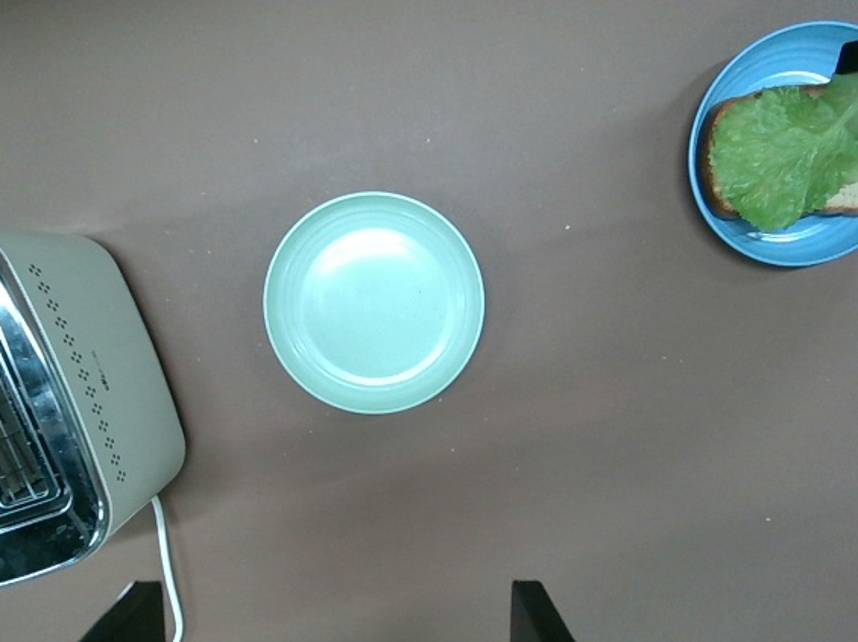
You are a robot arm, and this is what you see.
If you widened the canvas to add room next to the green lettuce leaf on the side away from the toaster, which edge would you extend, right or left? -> right
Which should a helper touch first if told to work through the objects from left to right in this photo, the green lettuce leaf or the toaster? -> the toaster
